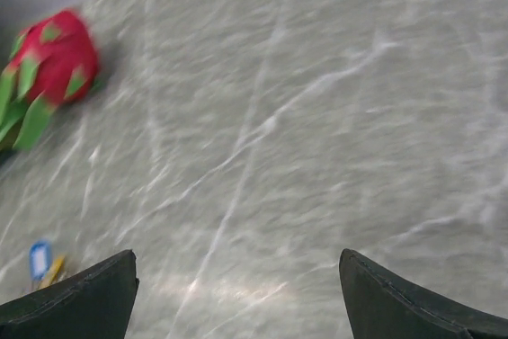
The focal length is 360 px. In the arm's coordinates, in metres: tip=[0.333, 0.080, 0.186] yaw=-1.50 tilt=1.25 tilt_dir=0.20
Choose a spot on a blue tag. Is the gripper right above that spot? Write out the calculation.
Blue tag: pixel (40, 254)
Going straight down, the gripper lands at: (317, 302)
Offset right in the picture ~ -0.329 m
Offset up in the picture ~ 0.065 m
Picture right, in the arm's axes = (cos(yaw), sin(yaw)) = (cos(-1.50), sin(-1.50)) = (0.071, -0.997)
Picture up, in the arm's axes = (-sin(yaw), cos(yaw)) = (0.997, 0.071)
Move = offset right * picture right + offset up * picture up = -0.329 * (0.071, -0.997) + 0.065 * (0.997, 0.071) = (0.041, 0.333) m
Goal = tip + move = (0.333, 0.080) + (0.041, 0.333) = (0.374, 0.413) m
Length of the move = sqrt(0.041**2 + 0.333**2) = 0.336 m
Lined up (within 0.02 m)? 0.336 >= 0.02, so no
